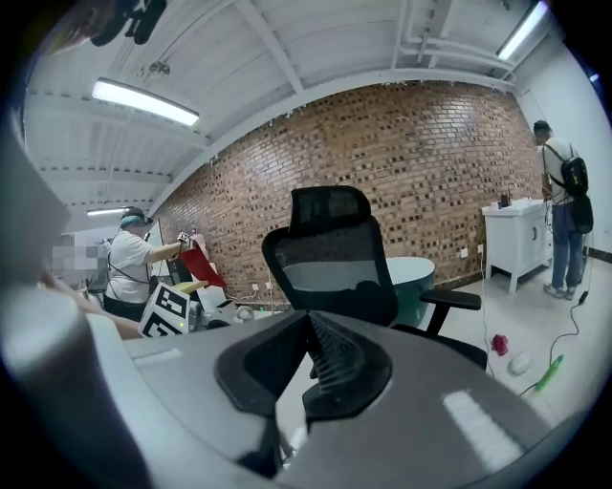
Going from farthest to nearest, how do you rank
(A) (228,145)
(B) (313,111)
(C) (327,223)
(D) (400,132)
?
(A) (228,145) > (B) (313,111) > (D) (400,132) > (C) (327,223)

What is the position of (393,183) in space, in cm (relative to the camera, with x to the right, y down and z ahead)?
(80.7, -55.3, 121.6)

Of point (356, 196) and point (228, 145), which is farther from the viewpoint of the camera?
point (228, 145)

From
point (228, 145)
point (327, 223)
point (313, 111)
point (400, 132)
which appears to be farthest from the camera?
point (228, 145)

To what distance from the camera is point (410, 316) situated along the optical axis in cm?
86.0

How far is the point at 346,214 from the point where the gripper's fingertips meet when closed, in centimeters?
49.5

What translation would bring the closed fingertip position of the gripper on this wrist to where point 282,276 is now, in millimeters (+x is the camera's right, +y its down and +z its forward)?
(-77, 57, 336)

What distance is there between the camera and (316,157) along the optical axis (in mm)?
1383

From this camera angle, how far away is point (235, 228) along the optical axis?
1.823 metres

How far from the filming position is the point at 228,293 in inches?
81.96

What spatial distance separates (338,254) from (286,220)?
3.778ft

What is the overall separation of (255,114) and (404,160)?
189.2 cm

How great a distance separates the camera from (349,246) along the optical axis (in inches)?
22.20

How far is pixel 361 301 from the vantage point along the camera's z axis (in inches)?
20.47

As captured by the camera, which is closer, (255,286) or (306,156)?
(306,156)

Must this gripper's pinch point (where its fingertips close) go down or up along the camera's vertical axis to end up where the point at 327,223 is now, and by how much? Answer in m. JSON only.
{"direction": "up", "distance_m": 0.122}

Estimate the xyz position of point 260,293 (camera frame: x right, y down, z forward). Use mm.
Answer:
(-672, 723, 1875)

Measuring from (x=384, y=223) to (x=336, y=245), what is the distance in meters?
1.004

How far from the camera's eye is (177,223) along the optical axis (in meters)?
2.275

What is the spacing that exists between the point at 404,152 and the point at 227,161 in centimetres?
216.4

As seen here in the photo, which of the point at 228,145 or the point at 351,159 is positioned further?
the point at 228,145

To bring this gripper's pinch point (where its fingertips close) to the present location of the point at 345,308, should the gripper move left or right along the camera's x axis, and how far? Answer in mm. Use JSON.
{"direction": "right", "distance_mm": 139}

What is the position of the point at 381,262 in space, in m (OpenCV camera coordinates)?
(0.316, 0.091, 0.594)

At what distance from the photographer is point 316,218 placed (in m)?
0.501

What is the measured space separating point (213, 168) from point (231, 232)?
3.400ft

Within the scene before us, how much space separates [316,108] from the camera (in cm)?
127.8

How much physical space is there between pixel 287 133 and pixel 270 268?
1662 mm
